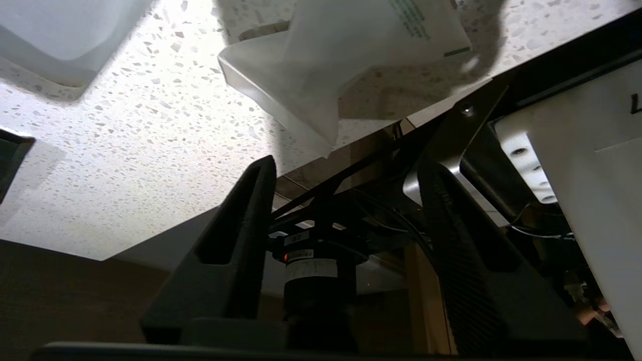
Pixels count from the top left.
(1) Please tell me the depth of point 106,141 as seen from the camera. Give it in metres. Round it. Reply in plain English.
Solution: Looking through the camera, point 106,141 is about 0.21 m away.
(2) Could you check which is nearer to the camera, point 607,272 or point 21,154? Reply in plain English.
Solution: Measured from the camera, the closer of point 607,272 and point 21,154 is point 607,272.
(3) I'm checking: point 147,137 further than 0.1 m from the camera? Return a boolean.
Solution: True
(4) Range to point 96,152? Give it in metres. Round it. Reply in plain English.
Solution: The distance between the lens and point 96,152 is 0.22 m.
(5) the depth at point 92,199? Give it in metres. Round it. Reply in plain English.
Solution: From the lens, point 92,199 is about 0.29 m away.
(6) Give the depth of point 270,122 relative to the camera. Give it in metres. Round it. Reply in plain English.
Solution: Measured from the camera, point 270,122 is 0.20 m away.
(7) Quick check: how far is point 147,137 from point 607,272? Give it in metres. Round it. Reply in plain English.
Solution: Going straight from point 147,137 to point 607,272 covers 0.28 m.
